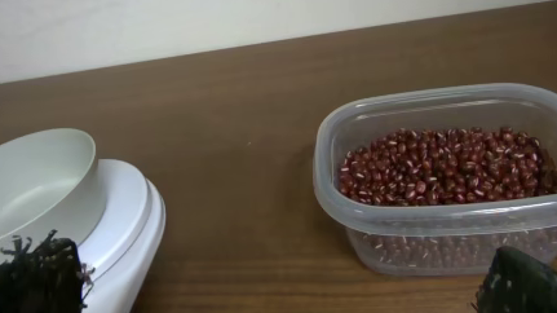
If the gripper were to line up with the smooth white plastic scale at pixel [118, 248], would it shift left or right?
A) left
B) right
-> A
How far forward must the end effector still travel before its fingertips come level with the bean container at pixel [419, 241]?
A) 10.5cm
B) 20.5cm
C) 40.1cm
D) 78.4cm
-> A
For this frame, decide whether the end effector is aligned with the bean container at pixel [419, 241] to within 5cm.
A) No
B) Yes
-> A
